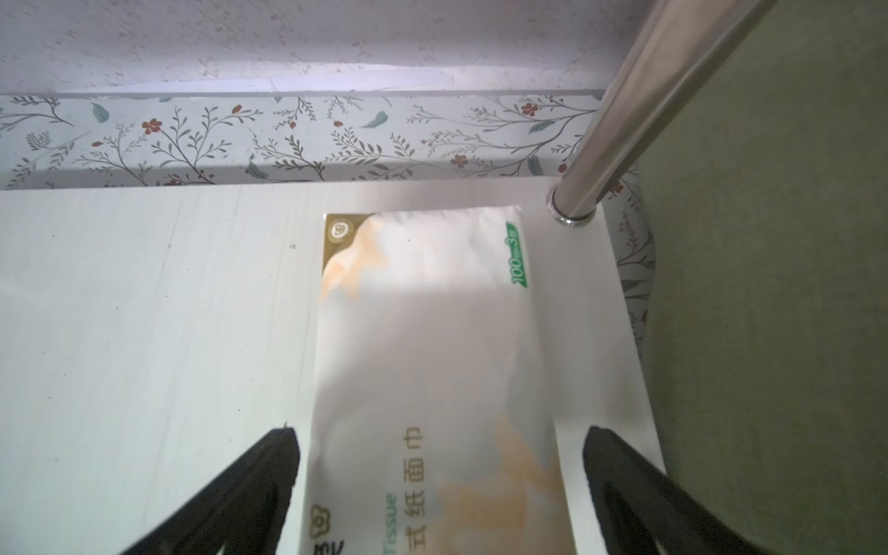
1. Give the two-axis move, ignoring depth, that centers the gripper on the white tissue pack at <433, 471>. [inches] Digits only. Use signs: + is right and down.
-0.1, 0.3
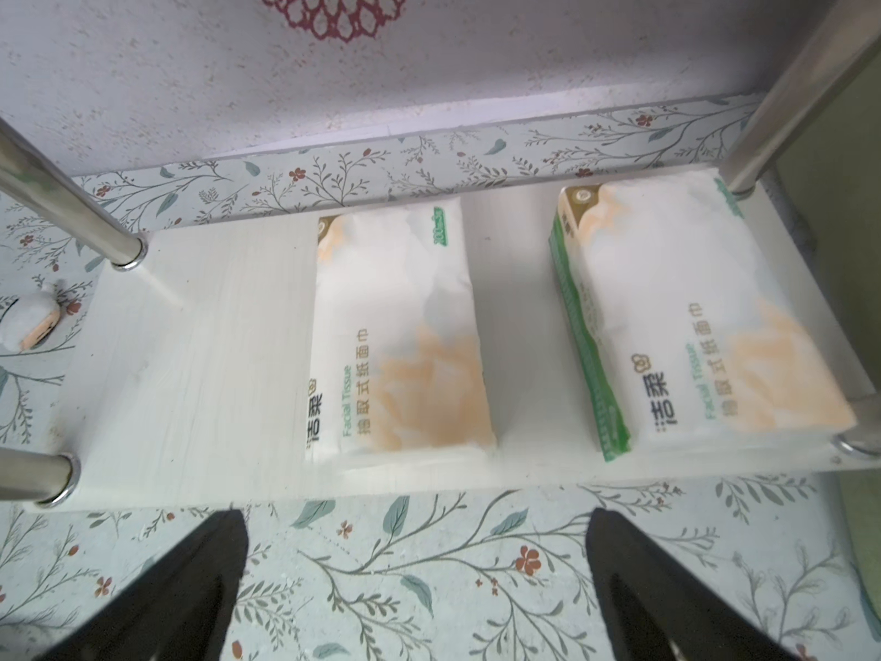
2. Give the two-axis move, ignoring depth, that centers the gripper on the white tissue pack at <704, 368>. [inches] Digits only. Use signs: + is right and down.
4.8, 0.0
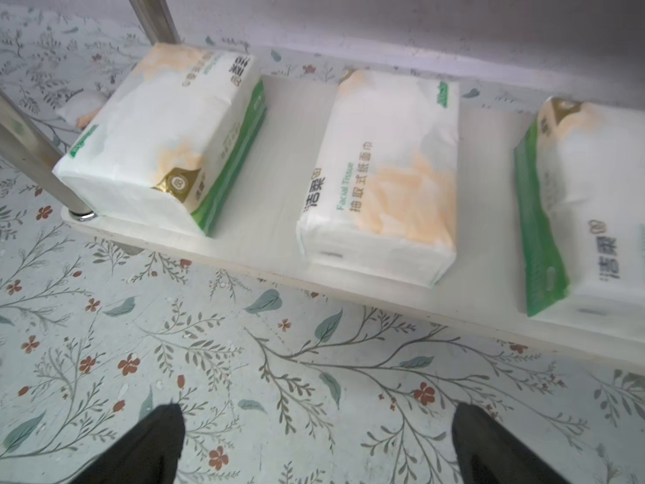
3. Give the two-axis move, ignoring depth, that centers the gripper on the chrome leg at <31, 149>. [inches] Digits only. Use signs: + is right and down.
-7.2, -2.4
